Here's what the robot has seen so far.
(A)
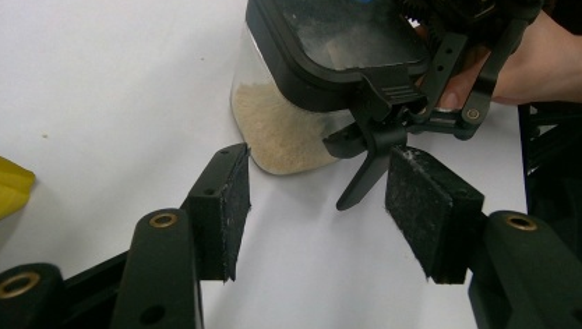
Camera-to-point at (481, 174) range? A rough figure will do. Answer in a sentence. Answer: It's 24 centimetres away.
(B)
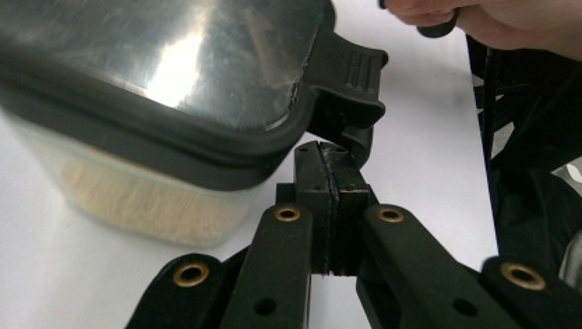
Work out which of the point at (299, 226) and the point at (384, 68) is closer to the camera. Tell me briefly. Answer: The point at (299, 226), by the look of it.
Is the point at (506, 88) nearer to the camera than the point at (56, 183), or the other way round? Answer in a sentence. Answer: The closer one is the point at (56, 183).
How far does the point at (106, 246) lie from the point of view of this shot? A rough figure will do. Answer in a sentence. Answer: It's about 12 centimetres away.
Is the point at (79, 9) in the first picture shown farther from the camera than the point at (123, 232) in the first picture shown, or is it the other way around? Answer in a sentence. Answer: The more distant is the point at (79, 9) in the first picture shown.
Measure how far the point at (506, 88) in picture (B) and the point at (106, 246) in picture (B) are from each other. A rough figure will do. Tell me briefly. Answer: 145 centimetres
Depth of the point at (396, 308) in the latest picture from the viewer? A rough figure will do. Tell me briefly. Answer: Depth: 7 centimetres.
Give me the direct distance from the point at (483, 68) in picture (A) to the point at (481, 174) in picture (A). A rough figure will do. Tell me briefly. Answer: Looks like 14 centimetres.
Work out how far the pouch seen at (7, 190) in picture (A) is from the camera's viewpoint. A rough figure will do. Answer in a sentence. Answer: It's 13 centimetres away.
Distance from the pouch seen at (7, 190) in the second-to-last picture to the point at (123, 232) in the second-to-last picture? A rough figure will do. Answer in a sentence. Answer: It's about 5 centimetres.
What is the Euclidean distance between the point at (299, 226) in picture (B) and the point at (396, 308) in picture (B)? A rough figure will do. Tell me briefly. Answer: Straight line: 3 centimetres.
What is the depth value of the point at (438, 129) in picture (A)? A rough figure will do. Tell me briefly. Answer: 14 centimetres.
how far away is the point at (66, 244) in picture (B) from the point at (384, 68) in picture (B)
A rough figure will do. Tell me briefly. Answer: About 23 centimetres.
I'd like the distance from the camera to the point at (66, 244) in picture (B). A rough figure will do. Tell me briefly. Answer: Approximately 11 centimetres.
